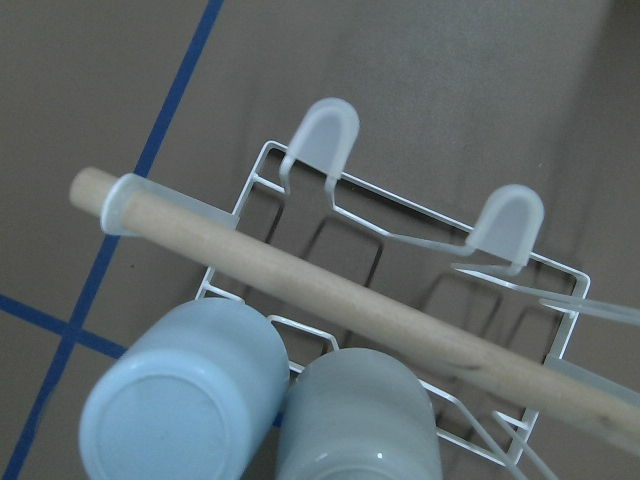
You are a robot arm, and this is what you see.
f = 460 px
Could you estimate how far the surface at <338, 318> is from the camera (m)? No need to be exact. 0.14
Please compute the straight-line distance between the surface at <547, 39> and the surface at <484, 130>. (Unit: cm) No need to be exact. 8
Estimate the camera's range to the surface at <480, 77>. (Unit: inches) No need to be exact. 12
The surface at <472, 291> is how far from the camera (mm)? 307
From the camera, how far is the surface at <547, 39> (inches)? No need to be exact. 12
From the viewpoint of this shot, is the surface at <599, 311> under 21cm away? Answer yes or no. No
